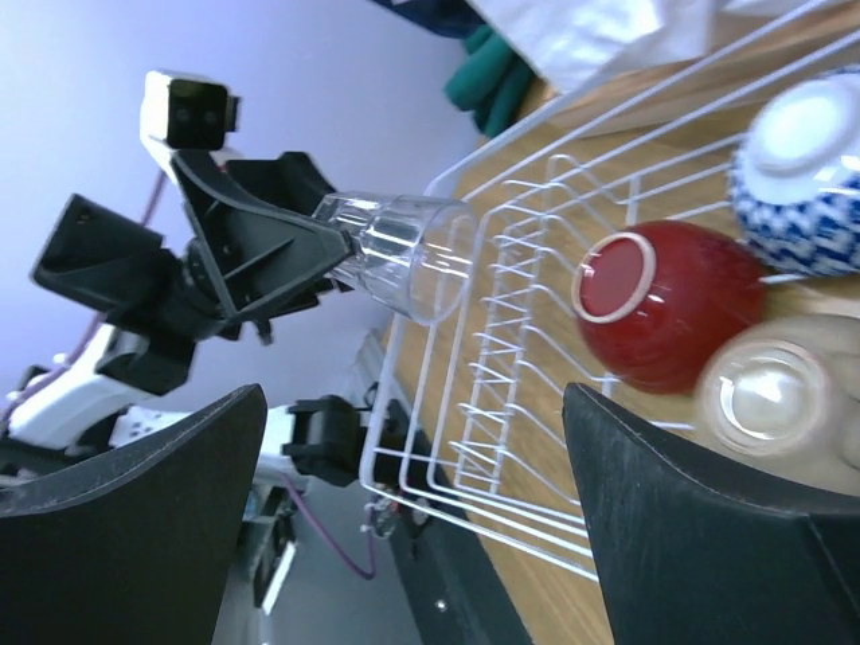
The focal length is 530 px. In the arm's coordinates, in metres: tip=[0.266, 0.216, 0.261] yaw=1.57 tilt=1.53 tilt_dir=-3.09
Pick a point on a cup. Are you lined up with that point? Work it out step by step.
Cup: at (664, 289)
Going straight down, the gripper lands at: (832, 525)
Gap right in the image ≈ -0.003 m
Gap up in the image ≈ 0.118 m
Image right, in the arm's axes = (cos(yaw), sin(yaw)) = (cos(1.57), sin(1.57)) = (0.001, 1.000)
Image up, in the arm's axes = (-sin(yaw), cos(yaw)) = (-1.000, 0.001)
Move = gap right · image right + gap up · image up = -0.003 · (0.001, 1.000) + 0.118 · (-1.000, 0.001) = (-0.118, -0.003) m
Target = tip + move = (0.266, 0.216) + (-0.118, -0.003) = (0.148, 0.213) m
Length of the move = √((-0.118)² + (-0.003)²) = 0.118 m
Lined up (within 0.02 m)? 0.118 ≥ 0.02, so no
